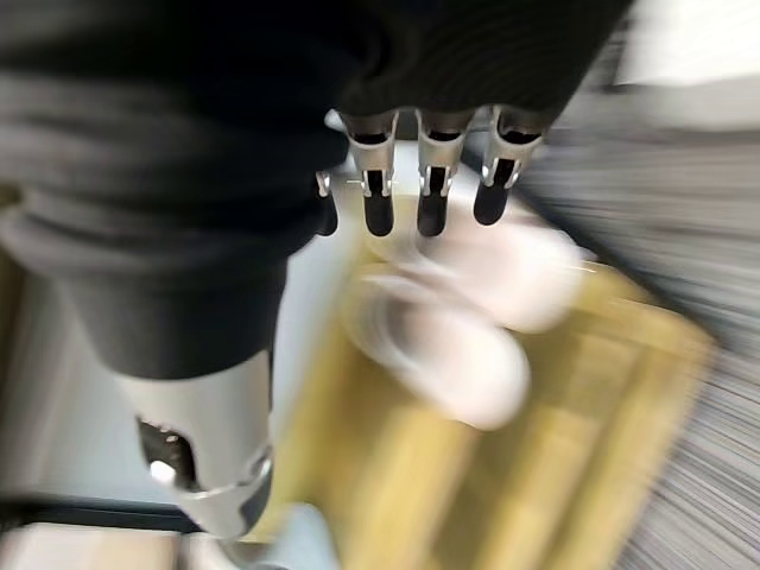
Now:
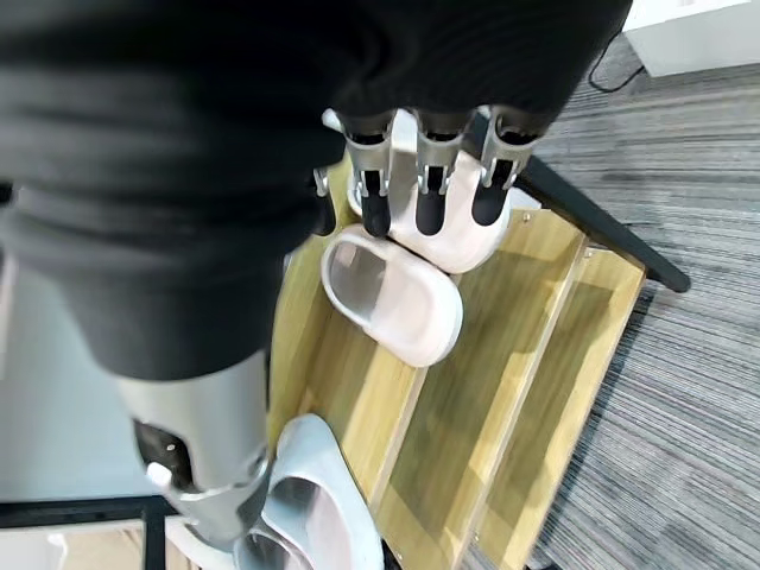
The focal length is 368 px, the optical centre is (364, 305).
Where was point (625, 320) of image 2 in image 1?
[699, 395]
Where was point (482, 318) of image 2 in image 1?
[541, 378]
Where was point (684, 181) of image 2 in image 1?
out of view
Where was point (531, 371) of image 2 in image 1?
[594, 442]
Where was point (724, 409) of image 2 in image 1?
out of view
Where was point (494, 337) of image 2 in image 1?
[553, 400]
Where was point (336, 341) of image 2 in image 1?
[385, 384]
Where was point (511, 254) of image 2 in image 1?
[577, 314]
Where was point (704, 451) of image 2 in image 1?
out of view
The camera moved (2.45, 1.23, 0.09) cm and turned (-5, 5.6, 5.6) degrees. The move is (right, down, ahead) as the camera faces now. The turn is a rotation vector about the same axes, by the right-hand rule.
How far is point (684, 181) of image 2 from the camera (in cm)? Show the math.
Match in image 1: out of view, so can't triangulate
Depth ≈ 57.8 cm
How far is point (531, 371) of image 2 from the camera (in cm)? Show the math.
Match in image 1: (594, 442)
Lens distortion: small
Without the rotation = (594, 442) rotated by (5, -5.6, -5.6) degrees = (551, 381)
Disparity in x = 551 - 531 = 20 px
Pixels from centre = 551 - 364 = 187 px
Depth = (focal length * move right - pixels from centre * move ahead) / disparity = (368 * 2.45 - 187 * 0.09) / 20 = (901.6 - 16.83) / 20 = 884.77 / 20 = 44.2 cm
